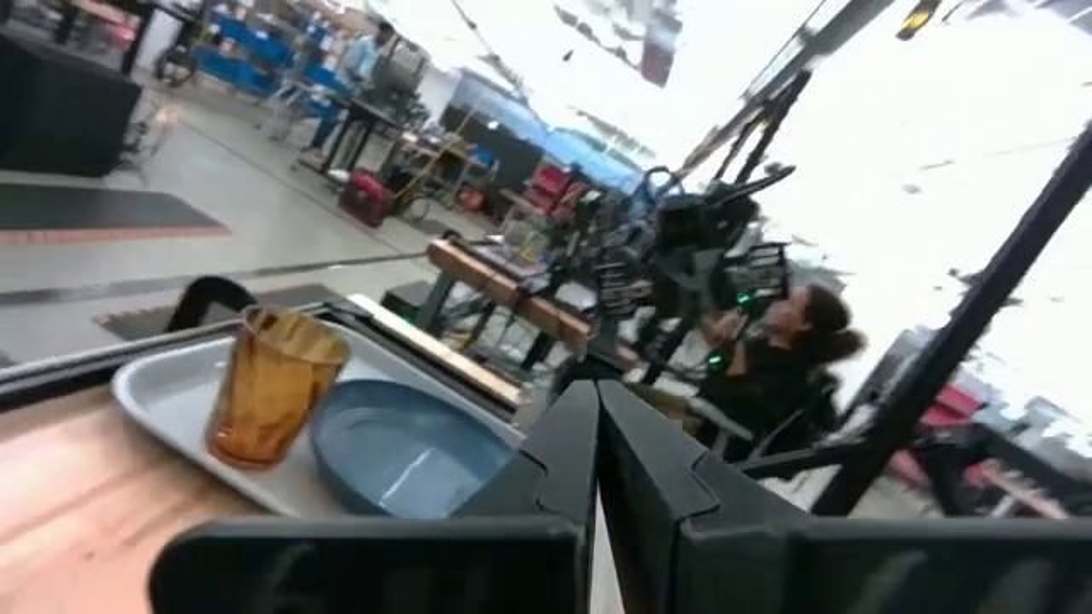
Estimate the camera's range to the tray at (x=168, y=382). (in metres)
0.479 m
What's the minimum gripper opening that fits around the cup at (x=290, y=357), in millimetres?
69 mm
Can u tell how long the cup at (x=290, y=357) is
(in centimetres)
13.2 cm
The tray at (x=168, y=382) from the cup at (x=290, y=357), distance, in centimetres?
15.8 cm
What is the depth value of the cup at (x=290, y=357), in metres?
0.411 m
